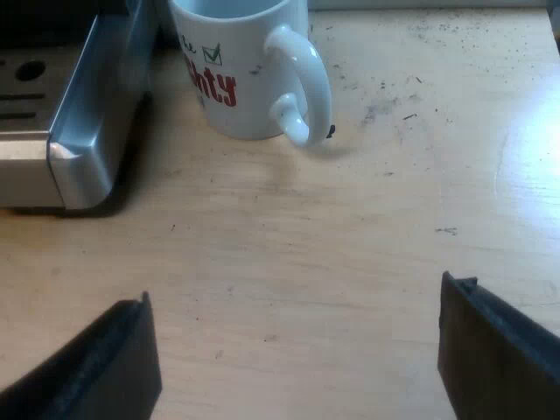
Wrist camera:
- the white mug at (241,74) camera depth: 31.2 centimetres.
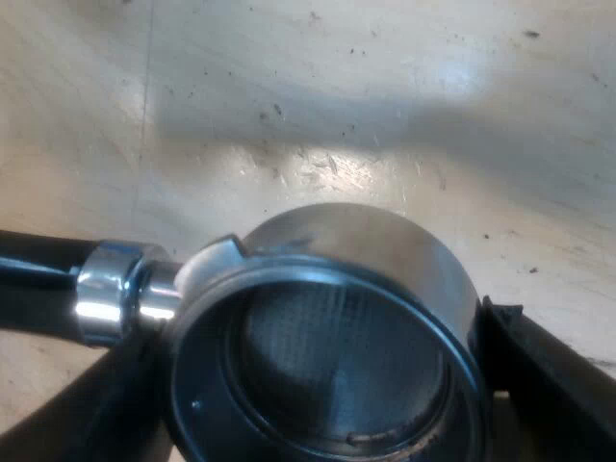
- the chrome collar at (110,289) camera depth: 12.9 centimetres.
